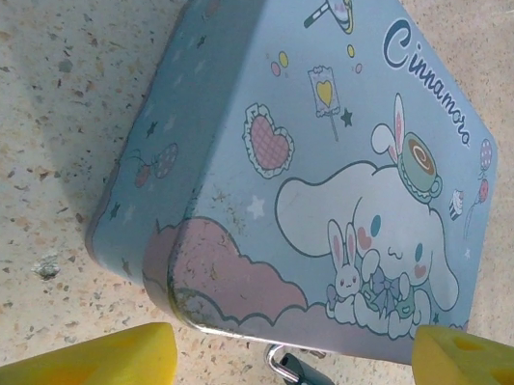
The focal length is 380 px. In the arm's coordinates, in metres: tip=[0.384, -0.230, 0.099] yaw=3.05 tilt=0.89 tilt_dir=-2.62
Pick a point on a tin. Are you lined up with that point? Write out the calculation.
Tin: at (298, 119)
Going straight down, the gripper lands at: (267, 332)
Error right in the picture ≈ 0.011 m
Error up in the picture ≈ 0.058 m
Picture right, in the arm's axes = (cos(yaw), sin(yaw)) = (cos(3.05), sin(3.05)) = (-0.996, 0.091)
Picture up, in the arm's axes = (-sin(yaw), cos(yaw)) = (-0.091, -0.996)
Move = error right · picture right + error up · picture up = 0.011 · (-0.996, 0.091) + 0.058 · (-0.091, -0.996) = (-0.016, -0.057) m
New position = tip + move = (0.384, -0.230) + (-0.016, -0.057) = (0.368, -0.287) m
Distance to move = √((-0.016)² + (-0.057)²) = 0.059 m
Lined up (within 0.02 m)? 0.059 ≥ 0.02, so no
